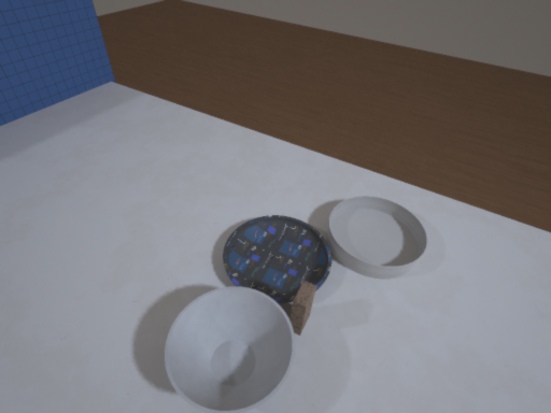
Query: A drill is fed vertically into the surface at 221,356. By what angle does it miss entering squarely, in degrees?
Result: 0
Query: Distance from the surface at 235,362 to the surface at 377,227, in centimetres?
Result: 28.5
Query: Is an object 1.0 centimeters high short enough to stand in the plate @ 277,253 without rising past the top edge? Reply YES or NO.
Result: YES.
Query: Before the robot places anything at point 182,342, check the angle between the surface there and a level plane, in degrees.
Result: 55
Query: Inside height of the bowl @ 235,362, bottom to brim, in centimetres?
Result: 4.7
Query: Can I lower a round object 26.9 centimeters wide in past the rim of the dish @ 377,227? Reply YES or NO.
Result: NO.
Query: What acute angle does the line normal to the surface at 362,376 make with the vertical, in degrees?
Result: 0
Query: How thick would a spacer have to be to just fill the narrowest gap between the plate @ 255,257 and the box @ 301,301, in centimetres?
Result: 0.5
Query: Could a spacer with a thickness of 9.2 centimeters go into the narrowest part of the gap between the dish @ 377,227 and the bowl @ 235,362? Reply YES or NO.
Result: YES.
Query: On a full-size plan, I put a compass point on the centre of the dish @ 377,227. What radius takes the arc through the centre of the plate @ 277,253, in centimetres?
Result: 14.7
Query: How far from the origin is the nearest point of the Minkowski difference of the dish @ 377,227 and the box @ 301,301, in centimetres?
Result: 9.0
